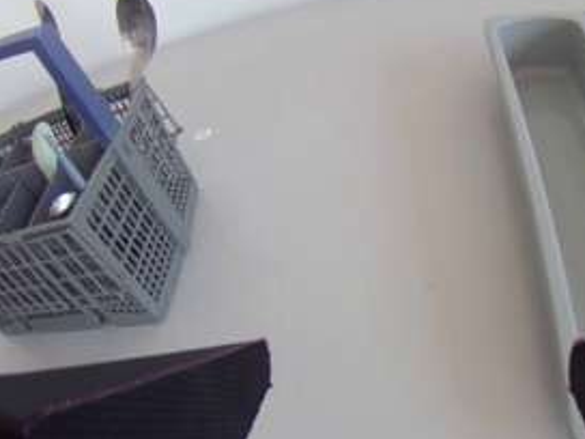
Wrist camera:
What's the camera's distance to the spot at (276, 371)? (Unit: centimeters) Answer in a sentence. Measured from the camera, the spot at (276, 371) is 29.5 centimeters away.
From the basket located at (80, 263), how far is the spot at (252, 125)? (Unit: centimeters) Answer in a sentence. Going straight from the basket located at (80, 263) to the spot at (252, 125) covers 23.9 centimeters.
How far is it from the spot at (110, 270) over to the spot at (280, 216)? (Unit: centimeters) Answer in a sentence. Measured in 3D, the distance from the spot at (110, 270) to the spot at (280, 216) is 14.1 centimeters.
